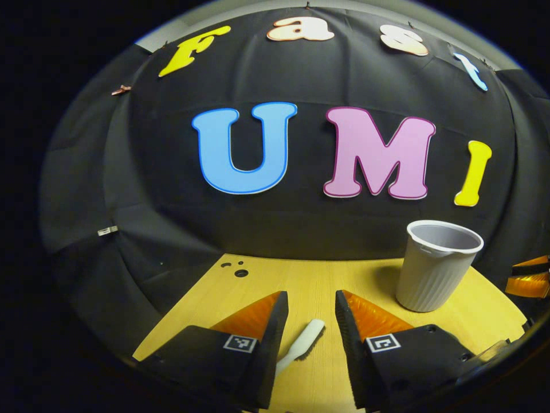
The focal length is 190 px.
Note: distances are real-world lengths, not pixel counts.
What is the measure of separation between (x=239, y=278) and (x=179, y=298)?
0.821 ft

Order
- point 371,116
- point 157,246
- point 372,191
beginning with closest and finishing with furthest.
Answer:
point 371,116, point 372,191, point 157,246

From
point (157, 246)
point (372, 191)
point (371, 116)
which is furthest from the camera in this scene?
point (157, 246)

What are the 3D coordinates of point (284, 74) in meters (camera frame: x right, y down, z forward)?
(0.004, -0.477, 0.445)

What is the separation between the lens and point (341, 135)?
0.49 metres

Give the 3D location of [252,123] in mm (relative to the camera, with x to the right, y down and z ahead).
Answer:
(-79, -292, 516)

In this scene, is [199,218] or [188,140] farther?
[199,218]

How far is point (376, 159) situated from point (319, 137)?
196 millimetres

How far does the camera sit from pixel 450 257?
0.808 ft

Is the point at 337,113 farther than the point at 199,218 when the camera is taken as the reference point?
No

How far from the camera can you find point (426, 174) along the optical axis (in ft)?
1.53

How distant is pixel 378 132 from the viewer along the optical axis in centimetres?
46.2

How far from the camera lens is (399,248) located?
58.6 cm

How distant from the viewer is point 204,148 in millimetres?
559

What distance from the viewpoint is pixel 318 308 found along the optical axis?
1.468 feet

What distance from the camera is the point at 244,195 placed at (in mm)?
621

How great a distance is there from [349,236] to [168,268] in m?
0.77

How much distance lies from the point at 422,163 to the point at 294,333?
2.358 ft

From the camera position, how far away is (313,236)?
2.129ft

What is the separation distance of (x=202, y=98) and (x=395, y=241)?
0.93 m

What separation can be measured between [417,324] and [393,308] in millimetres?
105

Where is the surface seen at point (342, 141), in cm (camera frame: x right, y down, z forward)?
(19.8, -22.9, 50.0)

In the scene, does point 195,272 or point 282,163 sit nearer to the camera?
point 282,163
